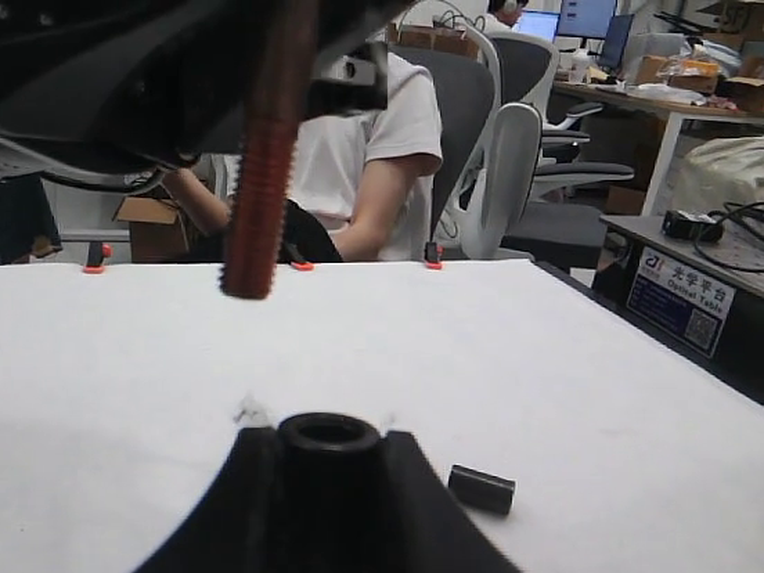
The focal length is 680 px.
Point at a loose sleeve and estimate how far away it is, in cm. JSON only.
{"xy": [483, 487], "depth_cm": 35.3}
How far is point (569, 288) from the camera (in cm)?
69.6
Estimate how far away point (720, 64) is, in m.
3.059
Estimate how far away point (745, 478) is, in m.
0.408
